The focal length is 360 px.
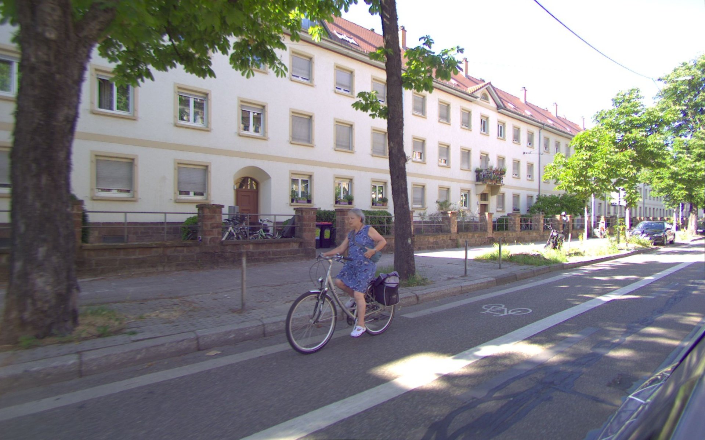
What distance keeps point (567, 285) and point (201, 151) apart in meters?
13.8

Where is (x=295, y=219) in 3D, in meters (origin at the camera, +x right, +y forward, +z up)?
(-1.70, 11.72, -0.12)

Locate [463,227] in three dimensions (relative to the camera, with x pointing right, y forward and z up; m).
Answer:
(5.70, 18.00, -0.57)

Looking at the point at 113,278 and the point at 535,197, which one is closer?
the point at 113,278

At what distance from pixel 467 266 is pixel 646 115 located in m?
16.7

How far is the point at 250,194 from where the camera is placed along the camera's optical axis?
17.4 metres

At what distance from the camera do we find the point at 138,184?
13855mm

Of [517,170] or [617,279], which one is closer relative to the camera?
[617,279]

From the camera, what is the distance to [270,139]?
17255 mm

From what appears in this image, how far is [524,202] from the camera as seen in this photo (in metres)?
33.3

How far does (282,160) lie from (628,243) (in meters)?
18.4

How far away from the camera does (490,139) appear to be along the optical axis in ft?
97.1

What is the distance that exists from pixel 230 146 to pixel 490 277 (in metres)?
12.0

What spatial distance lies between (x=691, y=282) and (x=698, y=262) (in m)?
5.52

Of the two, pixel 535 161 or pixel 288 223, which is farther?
pixel 535 161

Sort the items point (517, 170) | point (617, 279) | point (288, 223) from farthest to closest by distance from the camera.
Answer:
point (517, 170), point (288, 223), point (617, 279)

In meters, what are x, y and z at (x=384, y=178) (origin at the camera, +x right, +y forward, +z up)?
(2.22, 21.96, 2.15)

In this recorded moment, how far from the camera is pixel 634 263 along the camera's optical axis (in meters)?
12.5

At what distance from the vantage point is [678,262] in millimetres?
12592

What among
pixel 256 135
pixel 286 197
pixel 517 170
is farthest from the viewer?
pixel 517 170

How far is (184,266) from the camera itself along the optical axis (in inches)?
359

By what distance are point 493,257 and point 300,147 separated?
10.6m

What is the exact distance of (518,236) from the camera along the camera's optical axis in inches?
788
